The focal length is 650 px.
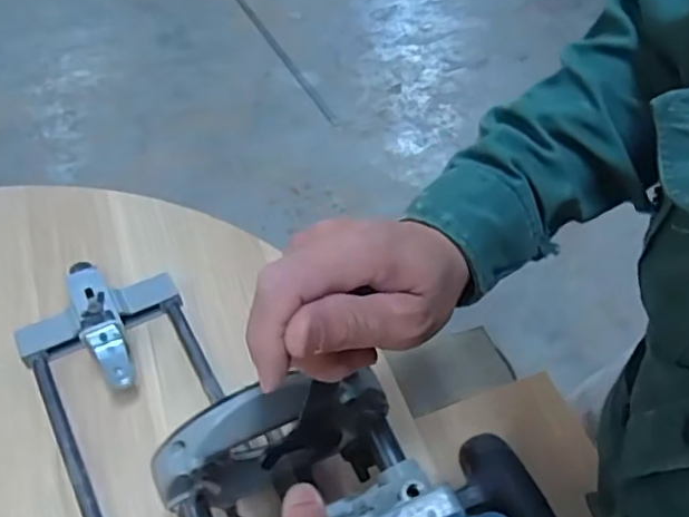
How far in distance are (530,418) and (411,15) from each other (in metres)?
2.196

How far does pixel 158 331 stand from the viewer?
1.924 feet

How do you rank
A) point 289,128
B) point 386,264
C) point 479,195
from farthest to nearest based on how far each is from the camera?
point 289,128 > point 479,195 > point 386,264

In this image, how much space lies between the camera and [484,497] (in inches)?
15.56

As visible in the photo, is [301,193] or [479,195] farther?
[301,193]

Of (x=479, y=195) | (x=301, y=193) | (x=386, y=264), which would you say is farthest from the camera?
(x=301, y=193)

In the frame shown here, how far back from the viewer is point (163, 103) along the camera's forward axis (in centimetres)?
215.2

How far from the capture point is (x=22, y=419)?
54.4cm

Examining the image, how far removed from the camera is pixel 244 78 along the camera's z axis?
2228 mm

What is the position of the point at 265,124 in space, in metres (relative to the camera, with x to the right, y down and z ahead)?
(-0.239, -0.416, 2.068)

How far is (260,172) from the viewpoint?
192.9 cm

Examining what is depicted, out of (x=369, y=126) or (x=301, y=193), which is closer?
(x=301, y=193)

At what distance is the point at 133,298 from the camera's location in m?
0.589

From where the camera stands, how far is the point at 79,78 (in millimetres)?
2275

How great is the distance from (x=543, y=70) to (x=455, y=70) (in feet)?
1.106

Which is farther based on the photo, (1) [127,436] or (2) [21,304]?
(2) [21,304]

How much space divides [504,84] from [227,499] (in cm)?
202.3

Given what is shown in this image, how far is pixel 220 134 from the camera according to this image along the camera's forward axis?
6.675 ft

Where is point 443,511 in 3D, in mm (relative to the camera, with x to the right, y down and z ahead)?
(53, 136, 337)

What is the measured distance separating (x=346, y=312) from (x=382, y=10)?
2435 mm

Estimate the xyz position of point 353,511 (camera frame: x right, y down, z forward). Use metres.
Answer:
(0.006, 0.154, 0.384)

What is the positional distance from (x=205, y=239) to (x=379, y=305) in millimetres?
407

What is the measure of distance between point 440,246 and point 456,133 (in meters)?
1.812
